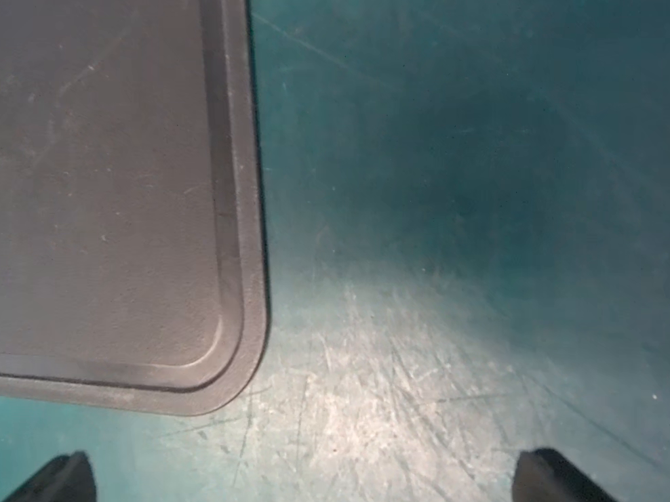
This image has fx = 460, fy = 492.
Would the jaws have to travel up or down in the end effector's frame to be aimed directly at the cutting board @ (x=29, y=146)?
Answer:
Up
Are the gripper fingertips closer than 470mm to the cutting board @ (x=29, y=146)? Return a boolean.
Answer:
True
